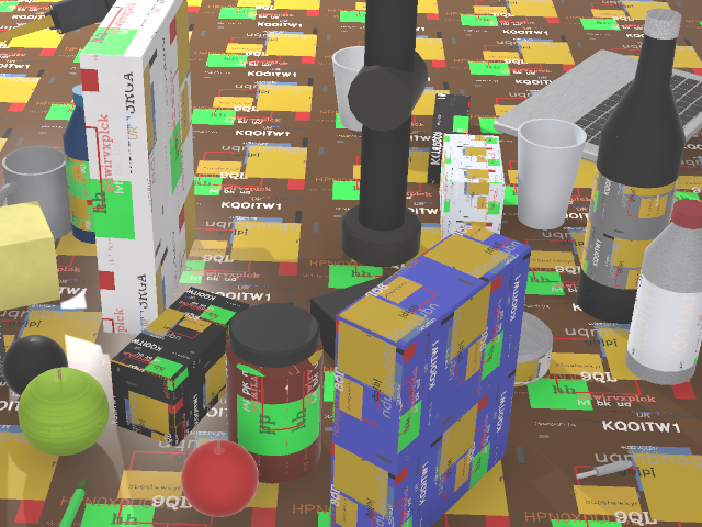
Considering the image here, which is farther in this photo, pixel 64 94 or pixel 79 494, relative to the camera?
pixel 64 94

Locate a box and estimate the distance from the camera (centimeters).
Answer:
(139, 157), 107.4 centimeters

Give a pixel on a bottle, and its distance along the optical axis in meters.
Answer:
(672, 299), 1.089 meters

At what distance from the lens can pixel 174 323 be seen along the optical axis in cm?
107.3

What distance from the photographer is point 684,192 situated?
145.1 centimetres

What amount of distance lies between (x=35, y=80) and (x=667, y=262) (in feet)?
3.08

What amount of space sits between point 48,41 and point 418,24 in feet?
1.79

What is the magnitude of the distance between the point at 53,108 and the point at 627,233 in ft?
2.58

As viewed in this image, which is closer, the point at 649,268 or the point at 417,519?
the point at 417,519

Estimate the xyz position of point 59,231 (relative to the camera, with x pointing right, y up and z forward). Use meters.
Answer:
(-0.309, 0.034, 1.317)

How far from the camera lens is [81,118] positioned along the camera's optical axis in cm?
125.0

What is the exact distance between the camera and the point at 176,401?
3.342ft

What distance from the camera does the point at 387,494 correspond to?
35.40 inches

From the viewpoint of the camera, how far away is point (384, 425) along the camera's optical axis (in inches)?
34.26

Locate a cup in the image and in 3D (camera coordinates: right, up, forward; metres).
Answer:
[547, 170], at (0.208, 0.098, 1.321)

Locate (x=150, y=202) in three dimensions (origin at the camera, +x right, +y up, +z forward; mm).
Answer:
(-177, 54, 1097)

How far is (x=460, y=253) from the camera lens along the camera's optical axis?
0.93 metres

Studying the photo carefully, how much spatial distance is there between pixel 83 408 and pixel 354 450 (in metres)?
0.24

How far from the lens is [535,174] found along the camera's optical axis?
52.30 inches
